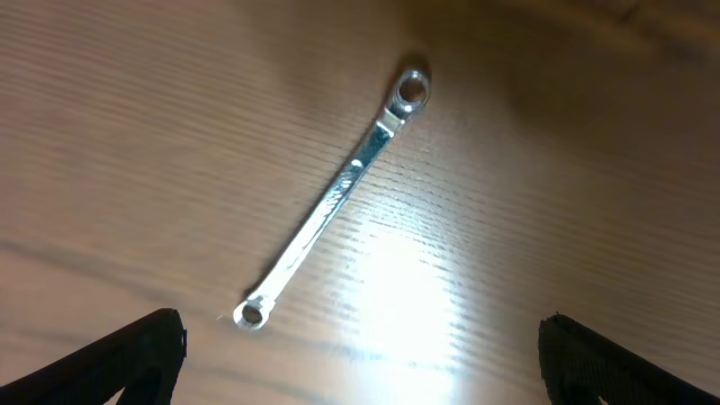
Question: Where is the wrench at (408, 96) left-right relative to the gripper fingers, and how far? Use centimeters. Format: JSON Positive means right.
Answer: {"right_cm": 2.2}

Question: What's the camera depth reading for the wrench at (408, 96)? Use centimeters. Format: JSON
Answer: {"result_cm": 17.2}

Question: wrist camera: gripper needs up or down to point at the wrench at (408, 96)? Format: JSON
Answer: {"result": "up"}

